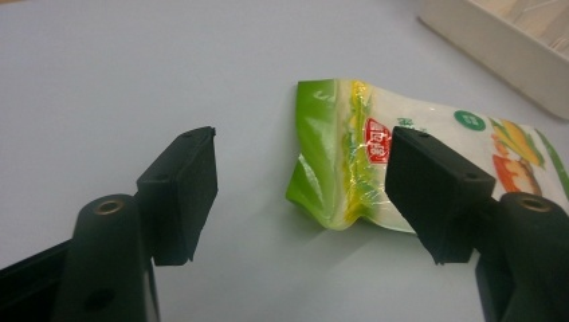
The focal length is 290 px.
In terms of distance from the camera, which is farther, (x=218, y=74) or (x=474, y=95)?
(x=474, y=95)

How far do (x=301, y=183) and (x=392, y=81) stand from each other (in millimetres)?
174

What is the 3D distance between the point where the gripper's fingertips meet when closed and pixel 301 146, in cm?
9.8

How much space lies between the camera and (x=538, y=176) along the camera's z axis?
0.689ft

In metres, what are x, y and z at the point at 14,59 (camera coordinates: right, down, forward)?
(-0.221, -0.083, 0.237)

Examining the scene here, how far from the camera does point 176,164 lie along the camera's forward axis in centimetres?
8.1

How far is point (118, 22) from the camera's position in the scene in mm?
285

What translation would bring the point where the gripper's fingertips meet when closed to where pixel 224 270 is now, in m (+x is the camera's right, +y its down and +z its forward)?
(-0.040, 0.069, 0.062)

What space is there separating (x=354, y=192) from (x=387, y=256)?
0.048 meters

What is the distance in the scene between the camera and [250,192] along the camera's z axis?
201 mm

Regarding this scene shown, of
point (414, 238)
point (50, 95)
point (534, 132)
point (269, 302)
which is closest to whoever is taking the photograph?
point (269, 302)

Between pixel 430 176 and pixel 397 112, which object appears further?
pixel 397 112

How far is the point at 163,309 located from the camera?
0.505 feet

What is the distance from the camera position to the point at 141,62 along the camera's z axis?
0.845ft

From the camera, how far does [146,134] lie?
0.704 ft

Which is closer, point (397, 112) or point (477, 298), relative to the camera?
point (477, 298)

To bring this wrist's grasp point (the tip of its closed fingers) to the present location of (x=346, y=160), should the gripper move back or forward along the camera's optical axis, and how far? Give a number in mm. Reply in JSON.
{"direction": "forward", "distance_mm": 92}

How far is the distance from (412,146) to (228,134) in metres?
0.158

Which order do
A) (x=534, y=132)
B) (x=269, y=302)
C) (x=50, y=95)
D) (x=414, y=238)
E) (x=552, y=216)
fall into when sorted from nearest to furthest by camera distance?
(x=552, y=216)
(x=269, y=302)
(x=414, y=238)
(x=50, y=95)
(x=534, y=132)

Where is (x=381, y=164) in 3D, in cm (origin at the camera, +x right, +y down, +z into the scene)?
(6.7, 0.2, 20.0)

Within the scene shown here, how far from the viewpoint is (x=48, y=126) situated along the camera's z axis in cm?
20.6

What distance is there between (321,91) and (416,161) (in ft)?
0.519

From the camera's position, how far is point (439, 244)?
0.083 meters

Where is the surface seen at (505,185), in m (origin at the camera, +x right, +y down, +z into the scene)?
(0.151, 0.017, 0.198)

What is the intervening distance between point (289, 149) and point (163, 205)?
158 millimetres

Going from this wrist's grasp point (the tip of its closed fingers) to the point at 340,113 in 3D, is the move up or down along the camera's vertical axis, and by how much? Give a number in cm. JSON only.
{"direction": "up", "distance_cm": 3.2}

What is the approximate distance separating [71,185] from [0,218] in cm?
3.7
